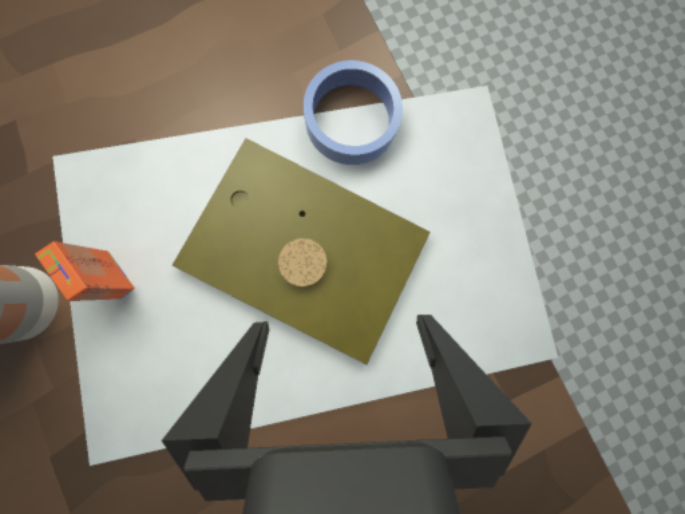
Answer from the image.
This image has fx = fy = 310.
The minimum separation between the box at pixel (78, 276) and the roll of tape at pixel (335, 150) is 0.21 meters.
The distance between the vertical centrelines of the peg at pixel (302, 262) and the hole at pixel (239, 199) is 0.08 meters.
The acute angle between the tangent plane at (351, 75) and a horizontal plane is 89°.
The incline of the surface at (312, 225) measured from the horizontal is 0°.
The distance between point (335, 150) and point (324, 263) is 0.10 meters.
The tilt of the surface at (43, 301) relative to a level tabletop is 89°.
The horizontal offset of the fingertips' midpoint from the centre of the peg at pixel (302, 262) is 0.05 meters.
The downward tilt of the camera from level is 83°.
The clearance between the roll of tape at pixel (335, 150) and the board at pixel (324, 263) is 0.02 meters.
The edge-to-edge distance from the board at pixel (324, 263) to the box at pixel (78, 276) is 0.04 meters.
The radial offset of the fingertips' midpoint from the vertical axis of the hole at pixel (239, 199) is 0.13 meters.
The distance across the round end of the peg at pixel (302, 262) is 0.04 meters.
